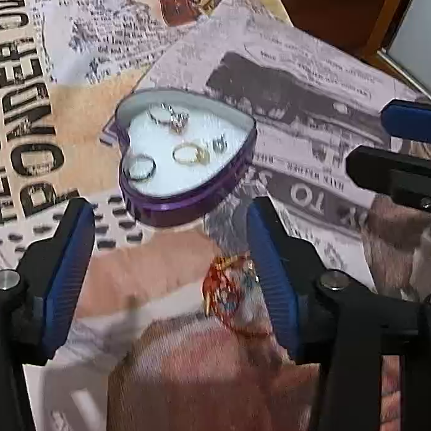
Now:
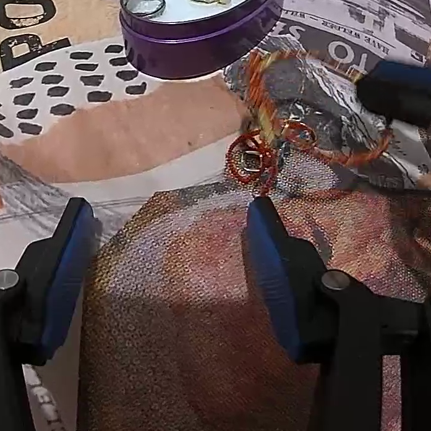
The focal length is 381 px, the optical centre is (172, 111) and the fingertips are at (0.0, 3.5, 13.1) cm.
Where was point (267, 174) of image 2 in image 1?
[236, 305]
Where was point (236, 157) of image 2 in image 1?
[212, 292]
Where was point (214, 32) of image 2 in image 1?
[196, 196]
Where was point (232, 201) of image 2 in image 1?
[209, 326]
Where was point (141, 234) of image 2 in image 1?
[143, 353]
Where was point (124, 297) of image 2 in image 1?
[133, 395]
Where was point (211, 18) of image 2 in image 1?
[193, 184]
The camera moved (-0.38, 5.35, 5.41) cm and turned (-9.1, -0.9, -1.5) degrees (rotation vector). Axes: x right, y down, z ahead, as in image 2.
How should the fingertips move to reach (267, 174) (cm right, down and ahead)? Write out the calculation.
Same point in image 1: (236, 305)
Lens distortion: too large to triangulate
Estimated depth ≈ 16.2 cm
Right of the camera ≈ 4.2 cm
Down from the camera ≈ 2.7 cm
Offset = (right, down, depth) − fingertips = (4.2, 2.7, 16.2) − (0.0, 3.5, 13.1) = (4.2, -0.8, 3.1) cm
Is that point where the fingertips would close? no
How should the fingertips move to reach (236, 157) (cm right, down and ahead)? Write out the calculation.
Same point in image 1: (212, 292)
Lens distortion: too large to triangulate
Estimated depth ≈ 16.8 cm
Right of the camera = (x − centre x) × depth ÷ focal length = (236 − 172) × 16.8 ÷ 381 = 2.8 cm
Down from the camera = (y − centre y) × depth ÷ focal length = (157 − 111) × 16.8 ÷ 381 = 2.0 cm
Offset = (right, down, depth) − fingertips = (2.8, 2.0, 16.8) − (0.0, 3.5, 13.1) = (2.8, -1.5, 3.7) cm
Is that point where the fingertips would close? no
